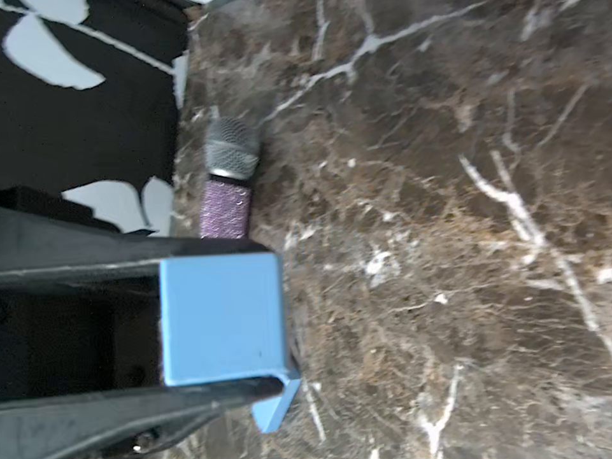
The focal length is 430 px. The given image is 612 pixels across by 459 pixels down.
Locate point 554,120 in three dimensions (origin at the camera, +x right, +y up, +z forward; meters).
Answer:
(0.136, 0.056, 0.222)

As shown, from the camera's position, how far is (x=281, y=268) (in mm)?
120

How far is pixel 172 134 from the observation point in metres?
0.69

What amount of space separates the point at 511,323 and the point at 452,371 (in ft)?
0.16

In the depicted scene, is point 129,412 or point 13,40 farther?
point 13,40

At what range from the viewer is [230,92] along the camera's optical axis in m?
0.53

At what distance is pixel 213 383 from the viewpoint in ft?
0.38

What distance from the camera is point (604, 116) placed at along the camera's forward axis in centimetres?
20.0

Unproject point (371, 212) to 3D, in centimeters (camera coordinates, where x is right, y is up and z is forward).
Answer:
(5.1, 1.1, 32.6)

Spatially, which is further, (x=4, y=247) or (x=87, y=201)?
(x=87, y=201)

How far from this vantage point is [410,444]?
0.27 m

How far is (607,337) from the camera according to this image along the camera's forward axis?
0.18 metres

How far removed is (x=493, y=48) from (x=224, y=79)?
1.156ft

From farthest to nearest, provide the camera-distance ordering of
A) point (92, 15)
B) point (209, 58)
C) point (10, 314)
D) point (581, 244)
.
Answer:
point (92, 15)
point (209, 58)
point (581, 244)
point (10, 314)

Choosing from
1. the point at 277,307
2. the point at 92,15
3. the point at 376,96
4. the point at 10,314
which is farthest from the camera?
the point at 92,15

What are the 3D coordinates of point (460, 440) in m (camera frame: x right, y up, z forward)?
(0.094, -0.120, 0.236)

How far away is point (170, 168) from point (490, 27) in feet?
1.71

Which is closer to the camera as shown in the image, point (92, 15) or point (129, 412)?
point (129, 412)

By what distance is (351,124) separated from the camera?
1.176ft

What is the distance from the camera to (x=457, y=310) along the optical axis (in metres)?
0.25

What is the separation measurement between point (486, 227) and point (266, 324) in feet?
0.58

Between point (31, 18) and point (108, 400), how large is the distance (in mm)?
599

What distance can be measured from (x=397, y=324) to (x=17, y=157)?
0.51 meters
